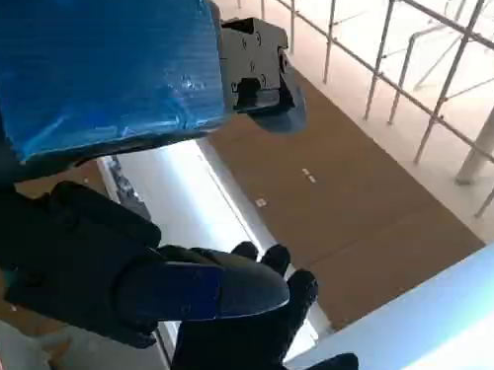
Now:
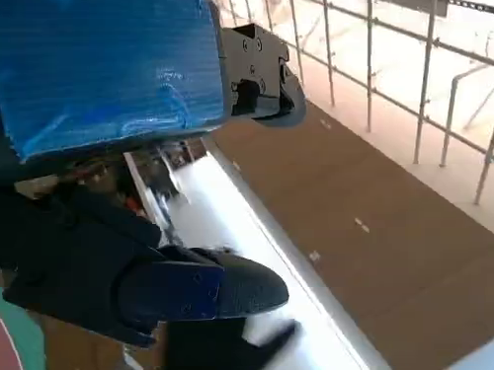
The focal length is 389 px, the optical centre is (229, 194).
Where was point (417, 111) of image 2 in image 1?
[373, 67]
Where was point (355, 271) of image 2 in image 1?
[298, 220]
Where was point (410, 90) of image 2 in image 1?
[368, 43]
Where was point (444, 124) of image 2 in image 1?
[396, 82]
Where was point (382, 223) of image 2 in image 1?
[329, 175]
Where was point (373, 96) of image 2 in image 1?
[333, 46]
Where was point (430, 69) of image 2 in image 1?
[390, 23]
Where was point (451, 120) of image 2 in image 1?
[403, 78]
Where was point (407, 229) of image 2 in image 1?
[351, 182]
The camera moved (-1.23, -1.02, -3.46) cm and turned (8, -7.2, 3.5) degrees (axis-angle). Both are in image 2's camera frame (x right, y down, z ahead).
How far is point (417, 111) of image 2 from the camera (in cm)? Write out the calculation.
In image 1: (373, 67)
Lens distortion: small
Without the rotation = (373, 67) rotated by (-8, 7.2, -3.5) degrees = (418, 110)
Parallax in x = 418 - 417 = 1 px, too small to triangulate
Depth ~ 300.9 cm
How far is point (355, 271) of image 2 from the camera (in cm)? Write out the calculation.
In image 1: (298, 220)
Lens distortion: small
Without the rotation = (298, 220) rotated by (-8, 7.2, -3.5) degrees = (355, 271)
Parallax in x = 355 - 355 = 0 px, too small to triangulate
Depth ~ 213.0 cm
